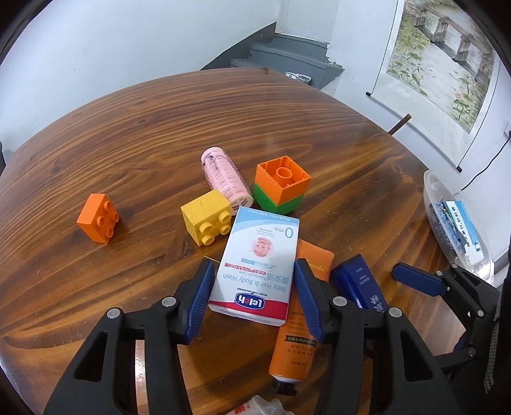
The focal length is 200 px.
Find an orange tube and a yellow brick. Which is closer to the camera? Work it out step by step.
Orange tube: at (295, 346), depth ≈ 9.3 cm
Yellow brick: at (206, 215), depth ≈ 13.1 cm
Depths: 9.3 < 13.1
Closer: orange tube
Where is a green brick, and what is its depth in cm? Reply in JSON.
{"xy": [263, 200], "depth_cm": 16.3}
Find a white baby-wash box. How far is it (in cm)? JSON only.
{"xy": [252, 282], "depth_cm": 10.9}
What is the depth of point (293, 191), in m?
0.15
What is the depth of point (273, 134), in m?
0.27
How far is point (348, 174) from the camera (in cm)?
23.1
